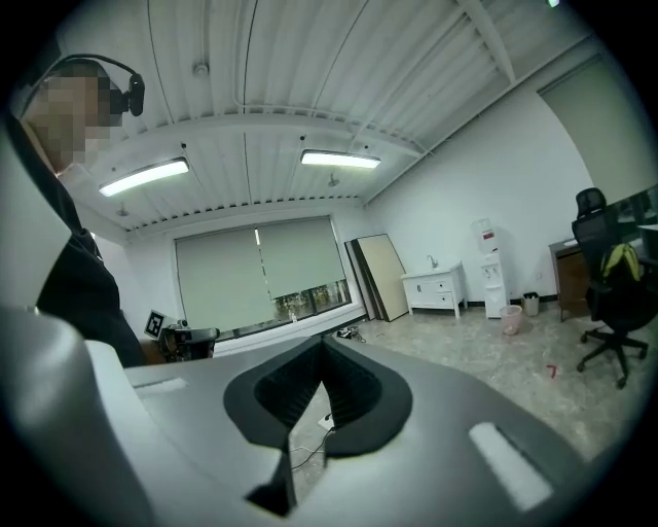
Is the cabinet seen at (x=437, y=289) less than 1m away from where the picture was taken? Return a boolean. false
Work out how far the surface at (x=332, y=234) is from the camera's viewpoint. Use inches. 149.5
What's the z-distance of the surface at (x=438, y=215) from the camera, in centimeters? 237.5
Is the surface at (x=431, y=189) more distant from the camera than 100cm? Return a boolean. true
